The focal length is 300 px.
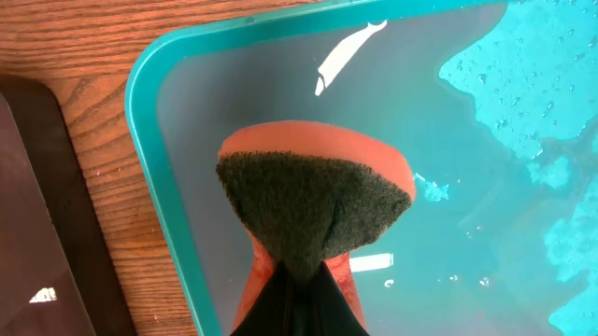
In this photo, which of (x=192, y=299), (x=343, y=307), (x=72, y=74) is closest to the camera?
(x=343, y=307)

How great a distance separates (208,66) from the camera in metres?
0.190

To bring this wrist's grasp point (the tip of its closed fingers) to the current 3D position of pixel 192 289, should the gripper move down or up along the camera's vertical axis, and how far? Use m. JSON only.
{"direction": "down", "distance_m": 0.057}

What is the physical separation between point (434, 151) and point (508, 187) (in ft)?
0.208

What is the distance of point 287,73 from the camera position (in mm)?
192

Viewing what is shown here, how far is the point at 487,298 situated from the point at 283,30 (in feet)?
0.846

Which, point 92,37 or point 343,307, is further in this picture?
point 92,37

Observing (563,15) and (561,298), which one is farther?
(561,298)

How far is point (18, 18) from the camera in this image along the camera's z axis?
7.13 inches

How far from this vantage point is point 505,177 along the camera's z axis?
21.5 centimetres

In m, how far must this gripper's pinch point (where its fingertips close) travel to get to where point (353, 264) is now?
0.151

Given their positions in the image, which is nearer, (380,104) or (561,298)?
(380,104)

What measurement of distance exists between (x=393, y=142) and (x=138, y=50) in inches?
6.89

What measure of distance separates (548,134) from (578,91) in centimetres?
3.1

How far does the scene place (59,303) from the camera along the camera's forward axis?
237 millimetres

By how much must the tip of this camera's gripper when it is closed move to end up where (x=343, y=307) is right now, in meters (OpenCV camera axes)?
(0.010, -0.004, -0.030)

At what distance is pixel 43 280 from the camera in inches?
9.06

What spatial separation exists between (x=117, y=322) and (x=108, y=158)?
12.5 cm

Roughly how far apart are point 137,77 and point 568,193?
302mm

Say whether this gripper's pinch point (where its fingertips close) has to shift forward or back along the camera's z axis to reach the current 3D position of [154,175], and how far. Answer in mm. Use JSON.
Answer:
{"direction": "forward", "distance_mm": 101}

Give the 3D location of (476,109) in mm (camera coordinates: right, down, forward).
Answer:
(118, -39, 201)

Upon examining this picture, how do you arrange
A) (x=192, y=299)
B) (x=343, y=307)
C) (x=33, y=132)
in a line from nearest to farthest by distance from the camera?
(x=343, y=307)
(x=33, y=132)
(x=192, y=299)

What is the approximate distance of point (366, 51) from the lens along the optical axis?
0.622ft

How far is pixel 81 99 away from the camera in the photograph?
196mm

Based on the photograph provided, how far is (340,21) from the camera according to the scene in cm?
18.1

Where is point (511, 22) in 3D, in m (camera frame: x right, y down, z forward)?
(0.131, -0.090, 0.186)

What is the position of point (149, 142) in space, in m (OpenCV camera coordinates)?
(-0.095, -0.017, 0.193)
